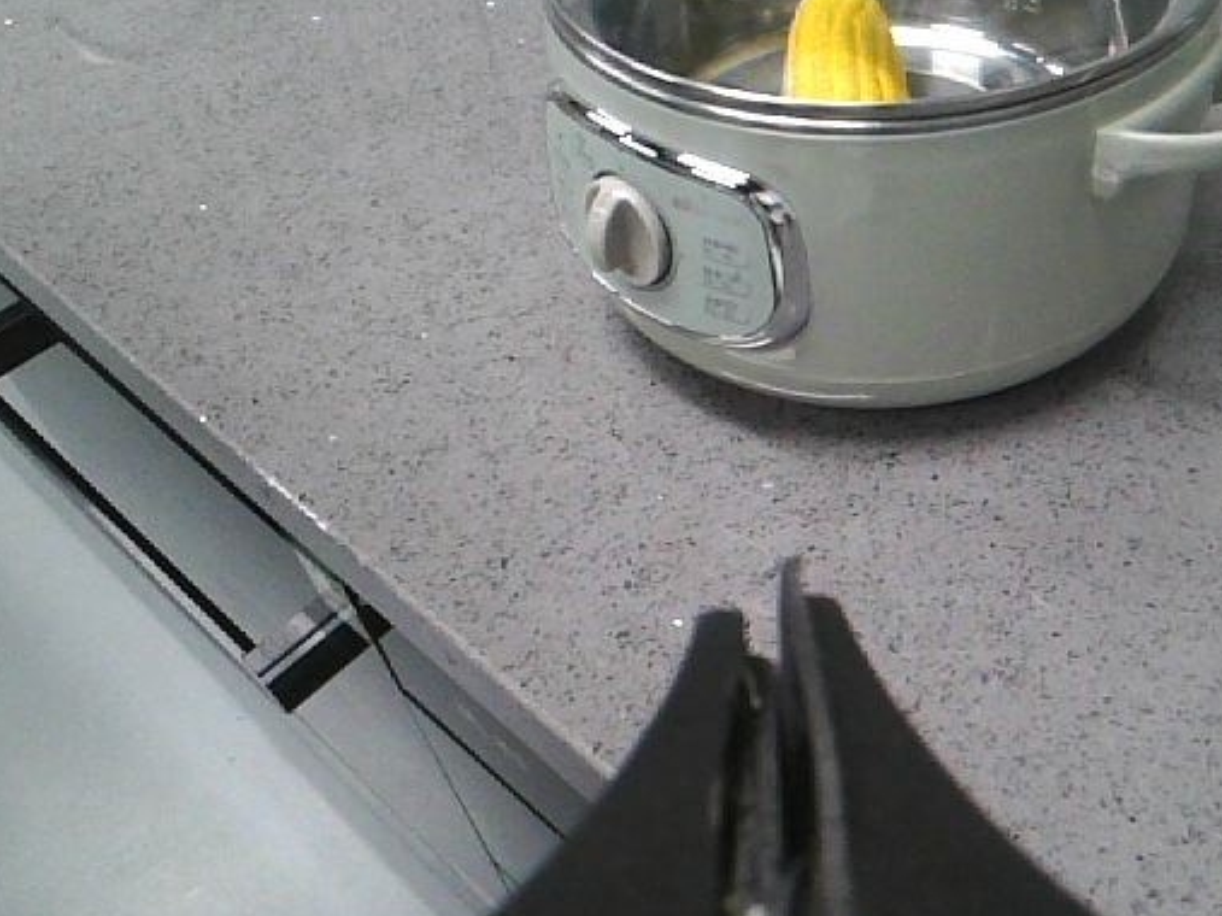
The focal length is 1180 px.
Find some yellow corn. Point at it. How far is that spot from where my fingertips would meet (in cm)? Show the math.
Where the fingertips would meet: at (779, 697), depth ≈ 11.7 cm
Yellow corn: at (844, 56), depth ≈ 45.0 cm
Forward = object depth - fingertip depth = 45.0 - 11.7 = 33.3 cm
Right of the fingertips ≈ 3.3 cm
Down from the fingertips ≈ -15.1 cm
Straight-line distance = √(forward² + right² + down²) = √(33.3² + 3.3² + (-15.1)²) = 36.7 cm
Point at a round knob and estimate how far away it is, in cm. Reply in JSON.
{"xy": [625, 230], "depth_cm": 39.5}
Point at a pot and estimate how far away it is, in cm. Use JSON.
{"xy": [931, 244], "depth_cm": 36.2}
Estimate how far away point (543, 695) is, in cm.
36.9
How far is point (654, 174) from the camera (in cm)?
37.3
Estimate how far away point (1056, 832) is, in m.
0.328
